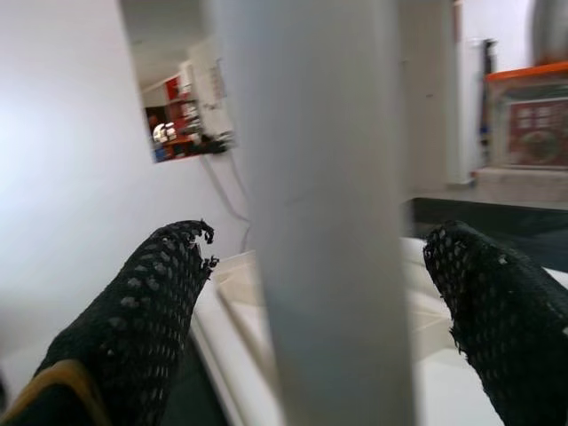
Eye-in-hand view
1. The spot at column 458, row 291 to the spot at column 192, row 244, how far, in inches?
Roughly 2.5 inches in a straight line.
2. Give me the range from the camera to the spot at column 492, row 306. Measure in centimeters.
7.1 centimeters from the camera.
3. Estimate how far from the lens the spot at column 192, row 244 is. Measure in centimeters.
That's 8.9 centimeters.
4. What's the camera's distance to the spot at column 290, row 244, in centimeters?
Roughly 7.5 centimeters from the viewpoint.
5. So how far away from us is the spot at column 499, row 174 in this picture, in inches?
Maybe 34.4 inches.
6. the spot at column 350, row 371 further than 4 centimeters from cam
yes
